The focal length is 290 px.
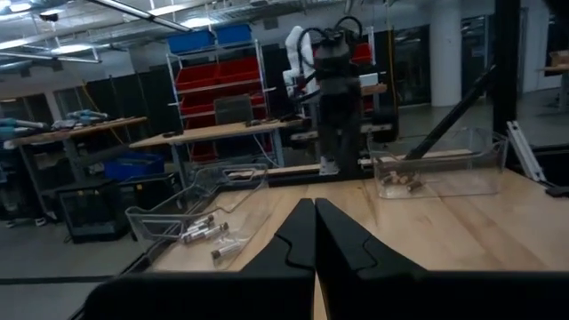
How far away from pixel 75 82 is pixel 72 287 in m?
4.03

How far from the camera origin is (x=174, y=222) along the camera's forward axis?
1.370 ft

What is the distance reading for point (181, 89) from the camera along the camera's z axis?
379.8 centimetres

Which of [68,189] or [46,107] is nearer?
[68,189]

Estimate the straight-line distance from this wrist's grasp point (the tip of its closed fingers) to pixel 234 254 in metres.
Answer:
0.41

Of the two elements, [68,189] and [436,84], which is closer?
[68,189]

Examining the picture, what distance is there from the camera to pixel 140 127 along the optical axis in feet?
13.04

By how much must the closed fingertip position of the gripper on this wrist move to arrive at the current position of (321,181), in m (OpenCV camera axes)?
(0.083, 0.032, 0.660)

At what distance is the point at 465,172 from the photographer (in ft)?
2.04

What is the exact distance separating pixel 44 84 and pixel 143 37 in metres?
1.83

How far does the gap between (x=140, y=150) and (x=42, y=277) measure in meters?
1.81

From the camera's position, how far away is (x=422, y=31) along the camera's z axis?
4.60 meters

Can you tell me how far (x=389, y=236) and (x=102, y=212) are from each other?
9.210ft

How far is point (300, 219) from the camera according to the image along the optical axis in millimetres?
86

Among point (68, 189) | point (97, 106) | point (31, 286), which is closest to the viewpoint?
point (31, 286)

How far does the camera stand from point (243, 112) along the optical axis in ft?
11.70

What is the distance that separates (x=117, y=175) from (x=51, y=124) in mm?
1019

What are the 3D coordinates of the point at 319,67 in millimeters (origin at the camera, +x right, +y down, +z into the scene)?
(58, -168, 506)

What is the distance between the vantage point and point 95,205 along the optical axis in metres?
2.57

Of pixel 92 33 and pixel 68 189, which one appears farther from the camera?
pixel 92 33

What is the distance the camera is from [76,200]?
8.507 feet

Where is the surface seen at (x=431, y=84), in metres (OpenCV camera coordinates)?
(2.415, -1.294, 4.758)

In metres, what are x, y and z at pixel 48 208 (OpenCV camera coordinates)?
(-2.687, 0.517, 3.216)

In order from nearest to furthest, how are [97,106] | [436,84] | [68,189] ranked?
1. [68,189]
2. [97,106]
3. [436,84]

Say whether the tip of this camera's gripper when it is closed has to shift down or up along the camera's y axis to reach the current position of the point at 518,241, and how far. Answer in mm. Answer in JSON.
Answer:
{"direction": "down", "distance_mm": 93}

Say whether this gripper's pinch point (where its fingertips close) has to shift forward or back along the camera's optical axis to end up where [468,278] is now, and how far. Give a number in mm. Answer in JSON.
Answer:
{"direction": "back", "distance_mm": 75}

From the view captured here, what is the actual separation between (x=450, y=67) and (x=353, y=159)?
4.89 meters
